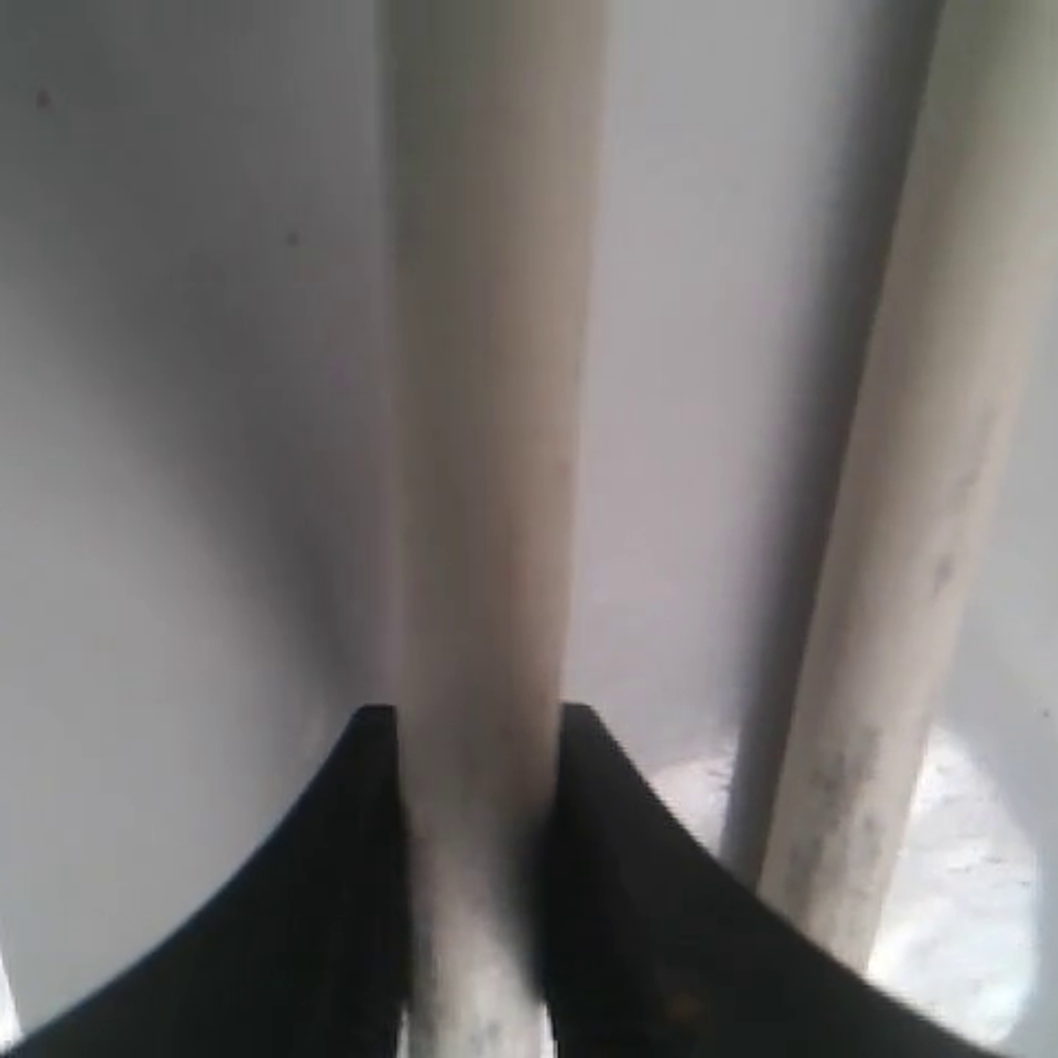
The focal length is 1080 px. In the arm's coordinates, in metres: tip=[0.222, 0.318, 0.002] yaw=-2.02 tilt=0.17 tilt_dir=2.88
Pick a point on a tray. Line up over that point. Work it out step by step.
Tray: pixel (95, 444)
Spot straight below the gripper: (479, 791)
Offset right in the picture: about -0.040 m
Offset up in the picture: about 0.036 m
Picture right, in the arm's axes = (cos(yaw), sin(yaw)) = (cos(-2.02), sin(-2.02)) = (-0.434, -0.901)
Picture up, in the arm's axes = (-sin(yaw), cos(yaw)) = (0.901, -0.434)
Move = offset right * picture right + offset up * picture up = -0.040 * (-0.434, -0.901) + 0.036 * (0.901, -0.434) = (0.050, 0.020) m
New position = tip + move = (0.222, 0.318) + (0.050, 0.020) = (0.272, 0.338) m
Length of the move = sqrt(0.050^2 + 0.020^2) = 0.054 m
Lined up already (within 0.02 m)? 0.054 >= 0.02, so no
